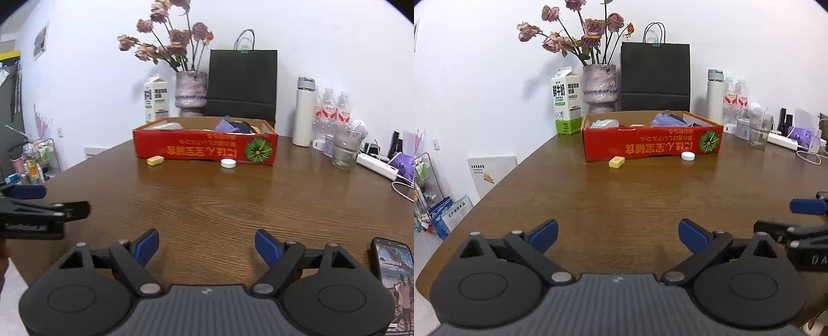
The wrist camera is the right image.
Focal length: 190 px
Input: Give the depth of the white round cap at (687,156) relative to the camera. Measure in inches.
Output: 15.6 inches
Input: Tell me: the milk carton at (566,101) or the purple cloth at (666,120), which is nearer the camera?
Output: the purple cloth
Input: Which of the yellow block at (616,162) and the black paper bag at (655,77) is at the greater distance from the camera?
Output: the black paper bag
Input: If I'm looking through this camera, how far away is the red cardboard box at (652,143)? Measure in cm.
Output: 40.1 centimetres
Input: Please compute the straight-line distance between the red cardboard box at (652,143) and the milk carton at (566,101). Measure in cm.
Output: 34.6 centimetres
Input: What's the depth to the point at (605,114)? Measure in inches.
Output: 22.8 inches
